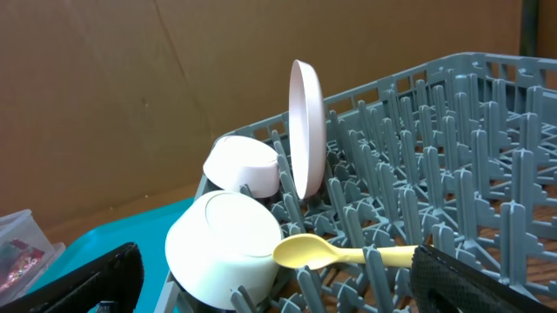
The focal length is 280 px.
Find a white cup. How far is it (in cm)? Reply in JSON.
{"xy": [224, 235], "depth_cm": 24.8}
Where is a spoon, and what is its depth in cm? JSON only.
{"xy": [305, 250], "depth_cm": 25.2}
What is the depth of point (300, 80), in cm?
36.3
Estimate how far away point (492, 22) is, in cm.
53.4
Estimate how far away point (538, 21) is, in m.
0.537
